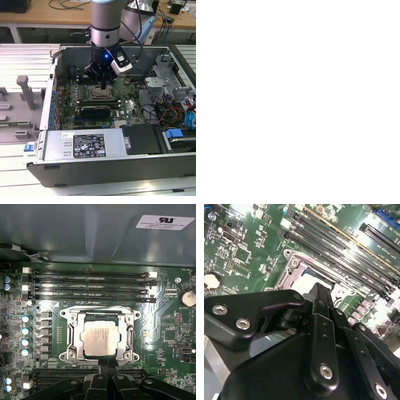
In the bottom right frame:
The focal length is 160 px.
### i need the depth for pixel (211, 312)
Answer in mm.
69 millimeters.

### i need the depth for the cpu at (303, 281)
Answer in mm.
198 millimeters.

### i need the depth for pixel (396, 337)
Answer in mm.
224 millimeters.

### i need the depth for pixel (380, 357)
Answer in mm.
97 millimeters.

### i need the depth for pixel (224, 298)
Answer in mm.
80 millimeters.

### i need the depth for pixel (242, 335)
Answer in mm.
67 millimeters.

